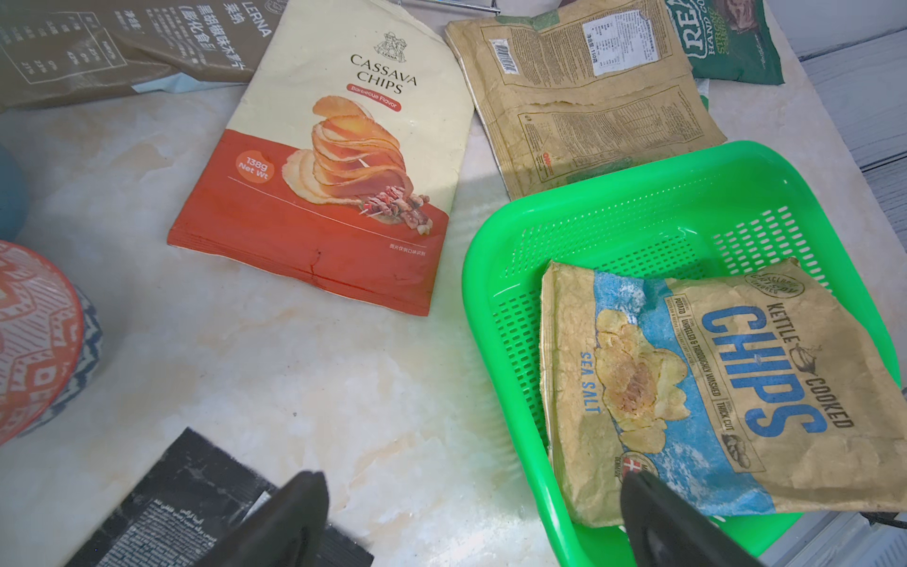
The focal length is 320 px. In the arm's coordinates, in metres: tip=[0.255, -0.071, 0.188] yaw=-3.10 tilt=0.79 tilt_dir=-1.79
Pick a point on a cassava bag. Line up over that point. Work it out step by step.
Cassava bag: pixel (322, 195)
Going straight down, the gripper lands at: (410, 428)
Error right in the picture ≈ -0.081 m
Error up in the picture ≈ 0.173 m
Picture right, in the arm's axes = (cos(yaw), sin(yaw)) = (cos(-3.10), sin(-3.10)) = (-0.999, -0.042)
Picture up, in the arm's axes = (-sin(yaw), cos(yaw)) = (0.042, -0.999)
Move = error right × picture right + error up × picture up = -0.081 × (-0.999, -0.042) + 0.173 × (0.042, -0.999) = (0.088, -0.169) m
Target = tip + move = (0.255, -0.071) + (0.088, -0.169) = (0.343, -0.240) m
Length of the move = √(0.088² + (-0.169)²) = 0.191 m
Lined up to begin with (within 0.02 m)? 0.191 ≥ 0.02, so no
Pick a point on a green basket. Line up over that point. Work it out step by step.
Green basket: pixel (710, 213)
Going straight down, the gripper lands at: (410, 428)
Error right in the picture ≈ 0.327 m
Error up in the picture ≈ 0.209 m
Picture right, in the arm's axes = (cos(yaw), sin(yaw)) = (cos(-3.10), sin(-3.10)) = (-0.999, -0.042)
Picture up, in the arm's axes = (-sin(yaw), cos(yaw)) = (0.042, -0.999)
Move = error right × picture right + error up × picture up = 0.327 × (-0.999, -0.042) + 0.209 × (0.042, -0.999) = (-0.318, -0.223) m
Target = tip + move = (0.255, -0.071) + (-0.318, -0.223) = (-0.063, -0.294) m
Length of the move = √((-0.318)² + (-0.223)²) = 0.388 m
Lined up to begin with (within 0.02 m)? 0.388 ≥ 0.02, so no
